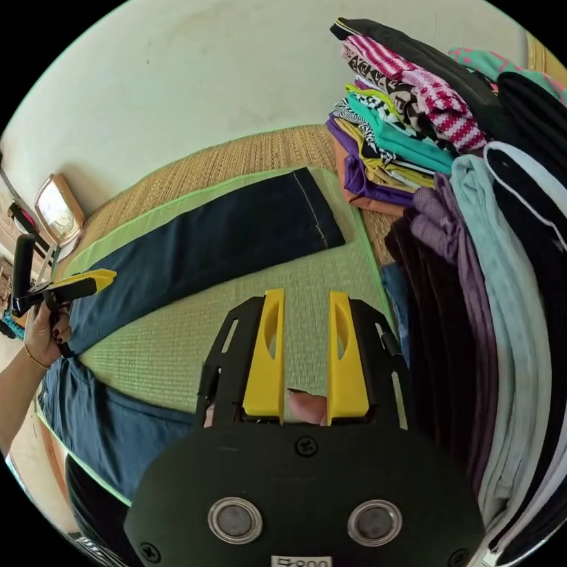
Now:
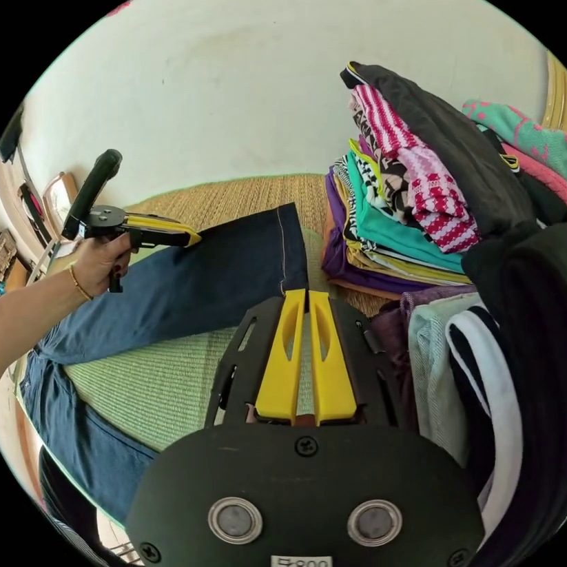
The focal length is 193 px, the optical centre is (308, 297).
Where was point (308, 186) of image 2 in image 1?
[309, 135]
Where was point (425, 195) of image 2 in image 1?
[433, 97]
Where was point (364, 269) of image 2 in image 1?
[385, 185]
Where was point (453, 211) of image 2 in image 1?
[459, 108]
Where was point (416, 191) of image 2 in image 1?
[425, 96]
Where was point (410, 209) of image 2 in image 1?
[422, 113]
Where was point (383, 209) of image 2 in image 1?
[396, 124]
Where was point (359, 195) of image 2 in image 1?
[371, 118]
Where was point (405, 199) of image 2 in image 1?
[416, 108]
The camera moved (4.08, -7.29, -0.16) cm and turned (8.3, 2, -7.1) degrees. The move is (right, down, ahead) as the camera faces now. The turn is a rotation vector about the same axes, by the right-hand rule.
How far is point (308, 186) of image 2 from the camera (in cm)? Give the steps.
Same point in image 1: (309, 135)
Lens distortion: too large to triangulate
Depth ≈ 50.0 cm
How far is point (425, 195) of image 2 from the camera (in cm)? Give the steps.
Same point in image 1: (433, 97)
Lens distortion: too large to triangulate
Depth ≈ 12.8 cm
